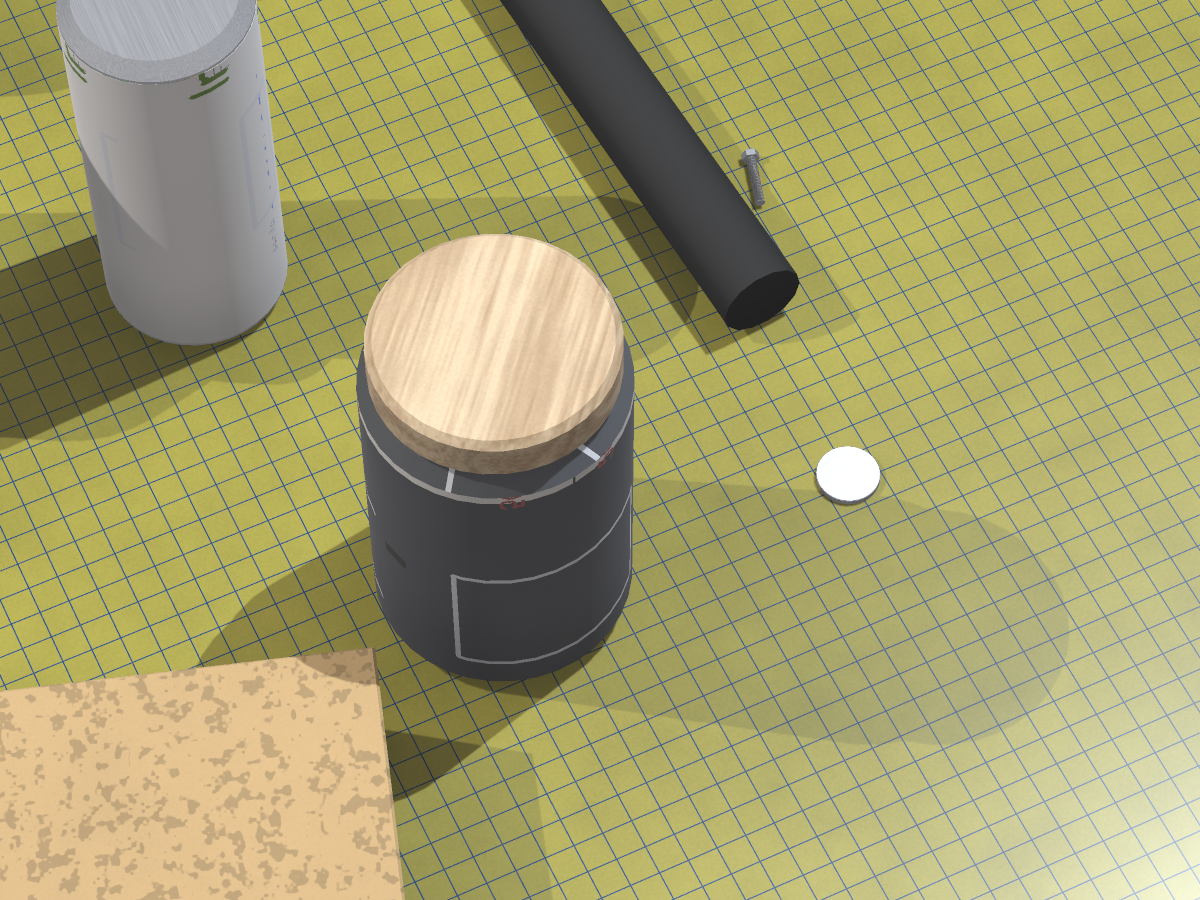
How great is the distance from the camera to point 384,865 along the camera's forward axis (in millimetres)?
1025

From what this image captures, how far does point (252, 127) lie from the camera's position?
1093 mm

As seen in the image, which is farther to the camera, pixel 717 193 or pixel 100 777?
pixel 717 193

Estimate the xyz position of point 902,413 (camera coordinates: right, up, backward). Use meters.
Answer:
(0.087, 0.010, -1.153)

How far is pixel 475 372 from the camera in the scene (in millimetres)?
1013

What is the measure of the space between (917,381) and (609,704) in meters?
0.138

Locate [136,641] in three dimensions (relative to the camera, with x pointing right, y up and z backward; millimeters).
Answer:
(-128, -53, -1114)

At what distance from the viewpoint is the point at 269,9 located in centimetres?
122.9

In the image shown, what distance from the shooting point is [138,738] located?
3.427ft

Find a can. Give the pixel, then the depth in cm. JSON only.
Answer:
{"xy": [178, 161], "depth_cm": 108.4}

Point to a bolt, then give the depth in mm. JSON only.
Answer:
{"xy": [754, 176], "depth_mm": 1192}

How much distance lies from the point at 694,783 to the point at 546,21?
247mm

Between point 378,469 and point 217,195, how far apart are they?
110 mm

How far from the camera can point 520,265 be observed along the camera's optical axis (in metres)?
1.031

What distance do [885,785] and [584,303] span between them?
0.543 ft

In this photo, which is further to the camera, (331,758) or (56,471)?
(56,471)

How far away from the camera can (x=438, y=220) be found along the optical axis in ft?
3.898

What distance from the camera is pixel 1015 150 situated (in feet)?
3.941
